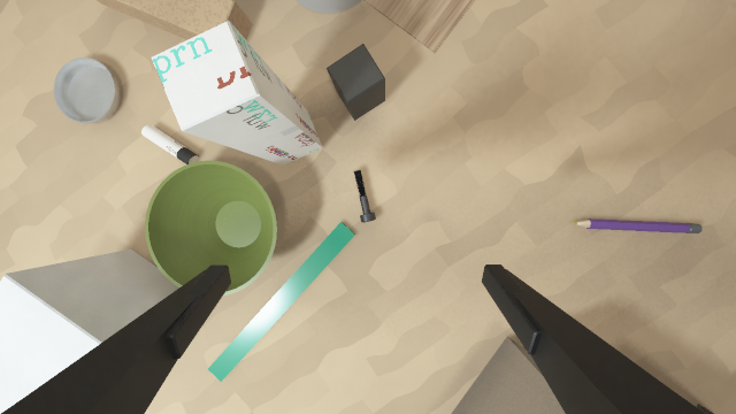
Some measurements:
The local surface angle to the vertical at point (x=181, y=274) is 25 deg.
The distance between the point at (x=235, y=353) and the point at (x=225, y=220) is 10.6 centimeters.
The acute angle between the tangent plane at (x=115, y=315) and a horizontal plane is 90 deg.
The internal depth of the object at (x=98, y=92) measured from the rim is 0.7 centimeters.
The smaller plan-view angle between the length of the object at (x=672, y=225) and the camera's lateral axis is 2 deg.
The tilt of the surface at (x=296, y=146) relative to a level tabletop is 90 deg.
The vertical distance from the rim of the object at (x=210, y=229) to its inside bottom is 3.6 centimeters.
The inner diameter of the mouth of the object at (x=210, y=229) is 8.5 centimeters.
